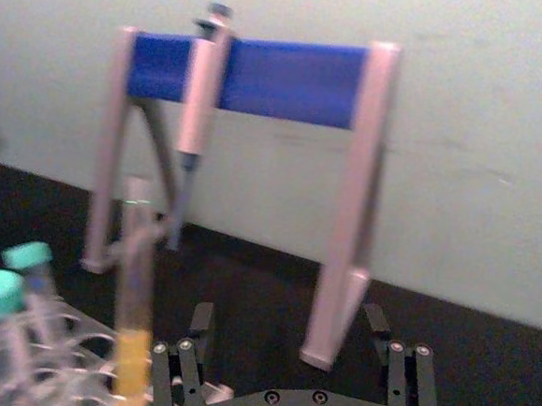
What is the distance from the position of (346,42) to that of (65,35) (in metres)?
0.457

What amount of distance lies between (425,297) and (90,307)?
37.4 centimetres

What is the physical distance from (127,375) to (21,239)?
0.376 m

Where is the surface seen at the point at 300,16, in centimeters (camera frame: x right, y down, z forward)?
(3.3, -21.3, 41.5)

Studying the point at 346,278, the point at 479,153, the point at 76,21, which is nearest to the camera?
the point at 346,278

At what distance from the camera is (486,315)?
0.413m

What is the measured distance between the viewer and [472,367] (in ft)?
1.122

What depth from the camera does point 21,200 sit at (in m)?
0.600

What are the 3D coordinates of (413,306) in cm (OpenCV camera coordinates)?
(16.3, 11.8, 42.1)

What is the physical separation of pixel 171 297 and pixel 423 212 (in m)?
0.299

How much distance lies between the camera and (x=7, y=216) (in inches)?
21.41

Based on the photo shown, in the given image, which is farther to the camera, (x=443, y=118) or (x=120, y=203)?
(x=120, y=203)

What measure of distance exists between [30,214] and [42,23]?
31.2 centimetres

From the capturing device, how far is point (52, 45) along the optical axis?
597 mm

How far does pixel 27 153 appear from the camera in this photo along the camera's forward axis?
719 millimetres

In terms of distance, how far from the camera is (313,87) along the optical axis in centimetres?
31.3

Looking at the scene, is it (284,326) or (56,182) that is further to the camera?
(56,182)

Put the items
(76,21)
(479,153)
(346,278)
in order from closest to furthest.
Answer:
(346,278) < (479,153) < (76,21)

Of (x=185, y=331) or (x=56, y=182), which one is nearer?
(x=185, y=331)

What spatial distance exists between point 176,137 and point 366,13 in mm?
307

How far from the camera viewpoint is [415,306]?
422 mm

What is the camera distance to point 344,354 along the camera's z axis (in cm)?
34.5

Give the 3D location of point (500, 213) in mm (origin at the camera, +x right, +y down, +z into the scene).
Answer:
(244, 11, 389)
